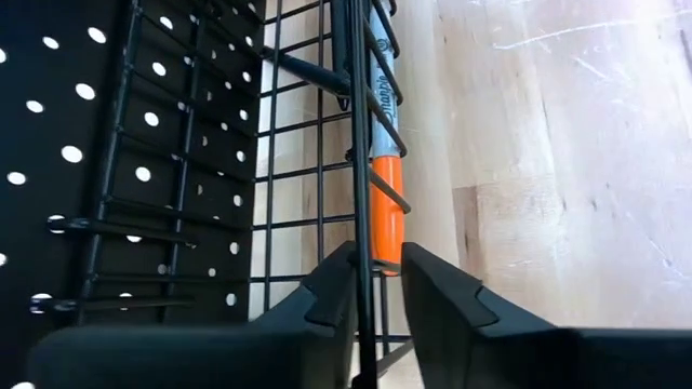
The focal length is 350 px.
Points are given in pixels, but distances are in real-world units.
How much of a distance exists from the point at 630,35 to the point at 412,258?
0.135 metres

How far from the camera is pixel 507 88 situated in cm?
15.8

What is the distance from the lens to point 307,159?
198 millimetres

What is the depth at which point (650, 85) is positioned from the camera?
0.434ft

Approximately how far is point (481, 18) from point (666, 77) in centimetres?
8.0

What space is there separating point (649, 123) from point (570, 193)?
1.47 inches

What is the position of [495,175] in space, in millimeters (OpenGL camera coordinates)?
(64, 10, -152)

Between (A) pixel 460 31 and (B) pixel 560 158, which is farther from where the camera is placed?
(A) pixel 460 31

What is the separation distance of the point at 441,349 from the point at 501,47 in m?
0.147

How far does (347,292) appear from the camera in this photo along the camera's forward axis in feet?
0.237

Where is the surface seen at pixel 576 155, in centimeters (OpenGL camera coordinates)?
(9.1, 1.7, -13.9)

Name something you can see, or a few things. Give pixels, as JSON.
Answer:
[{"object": "orange-capped marker", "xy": [385, 205]}]

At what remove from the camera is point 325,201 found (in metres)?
0.187

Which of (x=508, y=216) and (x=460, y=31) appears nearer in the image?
(x=508, y=216)

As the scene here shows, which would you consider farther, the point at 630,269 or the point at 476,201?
the point at 476,201

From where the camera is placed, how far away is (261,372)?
0.118 ft

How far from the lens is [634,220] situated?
0.126 m

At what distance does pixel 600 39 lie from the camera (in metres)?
0.144
